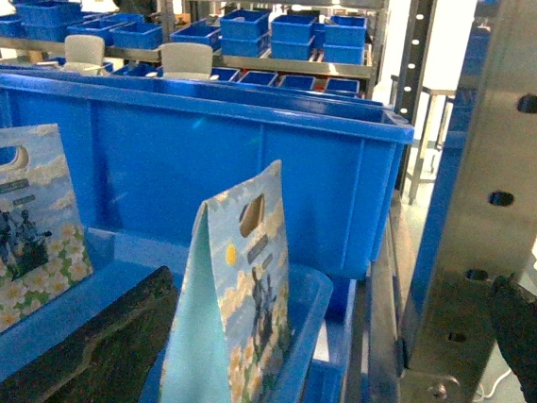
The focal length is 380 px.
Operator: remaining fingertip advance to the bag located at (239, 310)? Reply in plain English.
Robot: Along the tool axis, the bag located at (239, 310) sits beyond the tool tip by 7 cm.
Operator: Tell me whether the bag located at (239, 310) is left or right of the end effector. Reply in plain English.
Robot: With respect to the fingers, the bag located at (239, 310) is located on the left.
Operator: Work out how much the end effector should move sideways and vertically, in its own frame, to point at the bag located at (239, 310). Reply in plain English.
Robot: Aligning the claw with the bag located at (239, 310) in the gripper frame takes 4 cm to the left and 9 cm down.
